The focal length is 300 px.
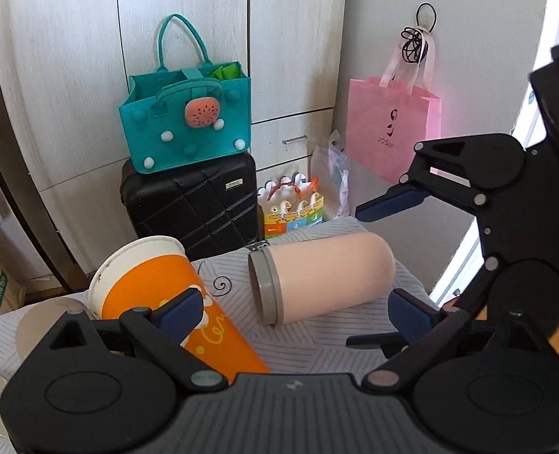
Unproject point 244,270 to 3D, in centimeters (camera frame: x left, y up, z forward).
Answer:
(3.3, -4.1, 28.0)

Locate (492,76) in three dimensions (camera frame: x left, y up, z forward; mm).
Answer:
(-455, 325, 470)

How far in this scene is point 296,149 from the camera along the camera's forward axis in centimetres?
107.3

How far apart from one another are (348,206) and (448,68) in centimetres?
65.0

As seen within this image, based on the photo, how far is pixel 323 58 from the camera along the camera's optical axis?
875mm

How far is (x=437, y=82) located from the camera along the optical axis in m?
0.62

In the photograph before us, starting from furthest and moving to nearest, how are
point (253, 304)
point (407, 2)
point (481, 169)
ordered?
1. point (407, 2)
2. point (253, 304)
3. point (481, 169)

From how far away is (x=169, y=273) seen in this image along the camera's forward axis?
18.9 cm

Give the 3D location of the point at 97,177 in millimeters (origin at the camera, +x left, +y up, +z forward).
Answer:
(521, 139, 741)

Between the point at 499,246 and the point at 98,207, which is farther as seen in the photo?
the point at 98,207

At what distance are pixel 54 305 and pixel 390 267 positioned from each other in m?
0.26

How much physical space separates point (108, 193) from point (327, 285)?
2.628 ft

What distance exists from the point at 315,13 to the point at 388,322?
2.932 ft

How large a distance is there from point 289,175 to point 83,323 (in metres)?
1.08

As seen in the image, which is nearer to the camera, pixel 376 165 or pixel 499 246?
pixel 499 246

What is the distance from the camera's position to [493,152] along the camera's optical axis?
14.1 cm

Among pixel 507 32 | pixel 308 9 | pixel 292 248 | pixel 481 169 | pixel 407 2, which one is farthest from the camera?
pixel 308 9

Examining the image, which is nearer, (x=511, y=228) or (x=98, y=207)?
(x=511, y=228)

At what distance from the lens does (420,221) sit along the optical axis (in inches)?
32.39

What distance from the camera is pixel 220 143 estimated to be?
2.246 ft

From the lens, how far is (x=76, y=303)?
0.18 metres

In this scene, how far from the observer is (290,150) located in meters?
1.06

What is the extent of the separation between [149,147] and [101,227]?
39.9 cm
